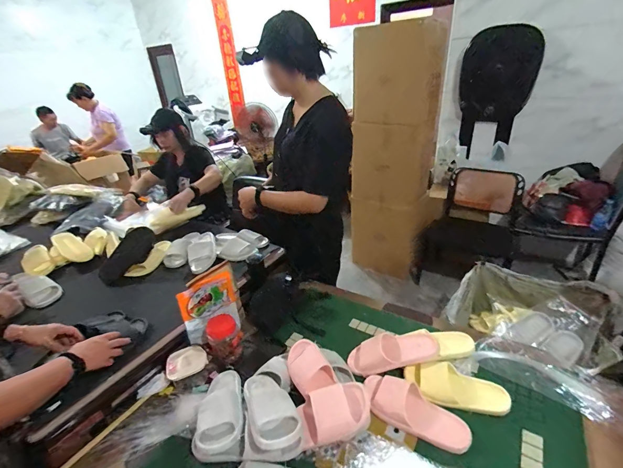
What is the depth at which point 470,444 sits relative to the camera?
26.34 inches

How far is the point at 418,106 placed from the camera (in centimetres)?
190.0

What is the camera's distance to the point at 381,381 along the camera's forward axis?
31.55 inches

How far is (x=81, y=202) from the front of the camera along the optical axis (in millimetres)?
1604

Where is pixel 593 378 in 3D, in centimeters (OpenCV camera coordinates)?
(71.1, 36.4, 77.8)

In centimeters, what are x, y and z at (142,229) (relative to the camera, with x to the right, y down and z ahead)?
(-66.1, -1.7, 120.8)

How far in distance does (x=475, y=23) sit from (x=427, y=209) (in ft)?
3.74

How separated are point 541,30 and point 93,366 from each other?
254.2 centimetres

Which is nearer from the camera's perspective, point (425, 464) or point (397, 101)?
point (425, 464)

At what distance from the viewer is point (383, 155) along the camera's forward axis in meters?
2.13

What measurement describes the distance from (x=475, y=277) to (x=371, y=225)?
46.94 inches

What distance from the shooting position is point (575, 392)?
738 millimetres

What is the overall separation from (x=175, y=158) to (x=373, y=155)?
1.26 m

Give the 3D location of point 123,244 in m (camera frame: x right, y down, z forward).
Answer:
(-0.731, 0.040, 1.202)

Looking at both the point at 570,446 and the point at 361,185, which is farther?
the point at 361,185

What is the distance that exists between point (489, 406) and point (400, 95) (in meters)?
1.68

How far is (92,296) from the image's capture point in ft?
3.68

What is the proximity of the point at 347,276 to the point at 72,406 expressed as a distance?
77.39 inches

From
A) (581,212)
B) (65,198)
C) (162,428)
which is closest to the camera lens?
(162,428)

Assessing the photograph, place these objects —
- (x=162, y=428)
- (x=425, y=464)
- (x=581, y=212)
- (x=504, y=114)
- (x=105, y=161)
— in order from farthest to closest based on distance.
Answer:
1. (x=105, y=161)
2. (x=504, y=114)
3. (x=581, y=212)
4. (x=162, y=428)
5. (x=425, y=464)

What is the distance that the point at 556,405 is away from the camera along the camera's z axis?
2.412ft

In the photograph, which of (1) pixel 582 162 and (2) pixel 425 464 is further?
(1) pixel 582 162

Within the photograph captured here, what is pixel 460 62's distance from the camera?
1.93 metres
